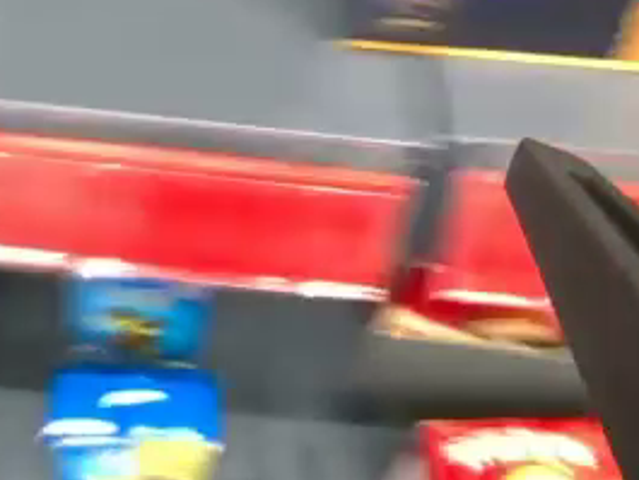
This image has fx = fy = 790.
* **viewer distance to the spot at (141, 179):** 22 centimetres
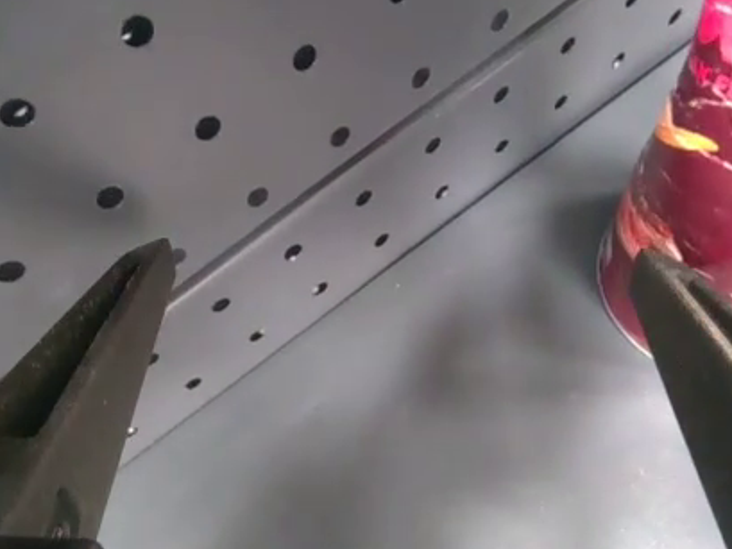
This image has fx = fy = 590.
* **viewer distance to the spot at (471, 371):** 18 centimetres
